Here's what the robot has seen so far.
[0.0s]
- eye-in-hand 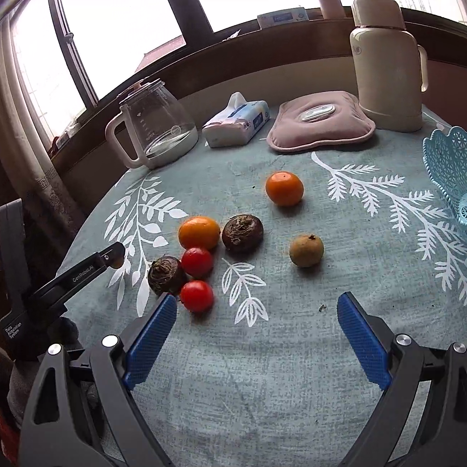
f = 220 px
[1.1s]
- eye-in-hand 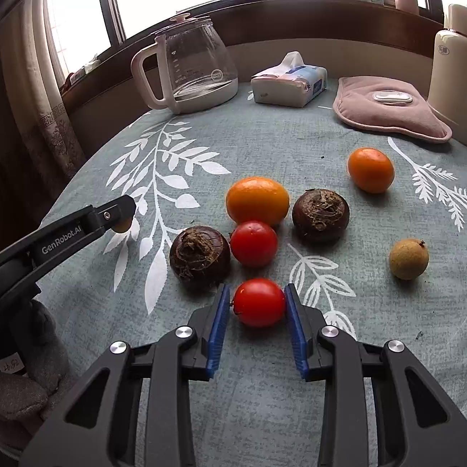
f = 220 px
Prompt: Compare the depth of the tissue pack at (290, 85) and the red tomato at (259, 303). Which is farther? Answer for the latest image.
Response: the tissue pack

